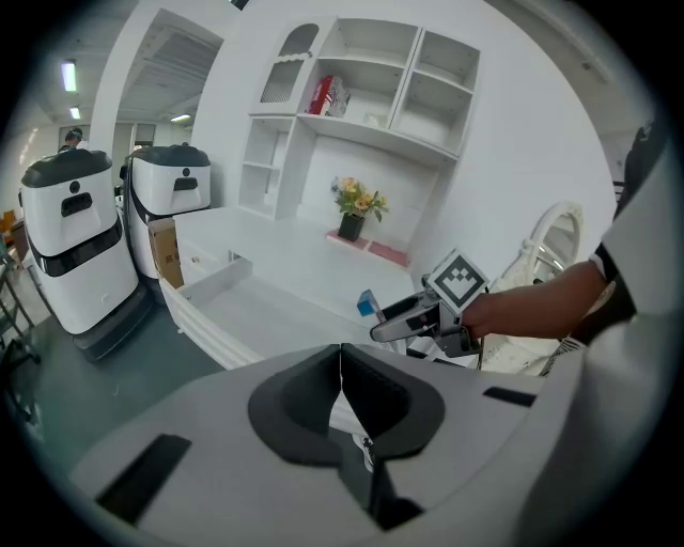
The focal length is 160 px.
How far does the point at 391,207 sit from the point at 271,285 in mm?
726

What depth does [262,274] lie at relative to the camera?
0.562 metres

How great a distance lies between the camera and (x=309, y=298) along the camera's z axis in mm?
540

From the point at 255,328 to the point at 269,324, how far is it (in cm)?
4.1

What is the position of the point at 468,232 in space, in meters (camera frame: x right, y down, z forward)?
(0.587, -0.176, 0.618)

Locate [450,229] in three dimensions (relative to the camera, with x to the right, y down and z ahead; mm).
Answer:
(501, -189, 642)

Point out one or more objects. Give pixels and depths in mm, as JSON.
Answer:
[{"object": "drawer", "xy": [230, 310], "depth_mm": 402}]

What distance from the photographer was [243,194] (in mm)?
808

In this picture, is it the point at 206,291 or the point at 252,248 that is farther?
the point at 252,248

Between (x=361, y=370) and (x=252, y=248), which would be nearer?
(x=361, y=370)

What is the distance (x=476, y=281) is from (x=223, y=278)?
1.951ft

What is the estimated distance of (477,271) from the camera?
0.178m

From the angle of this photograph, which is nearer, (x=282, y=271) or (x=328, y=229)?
(x=282, y=271)

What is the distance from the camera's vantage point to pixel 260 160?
31.58 inches

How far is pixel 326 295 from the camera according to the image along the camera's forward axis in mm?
411

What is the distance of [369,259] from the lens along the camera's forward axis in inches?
27.71

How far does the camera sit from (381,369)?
0.232ft

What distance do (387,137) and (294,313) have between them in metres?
0.782
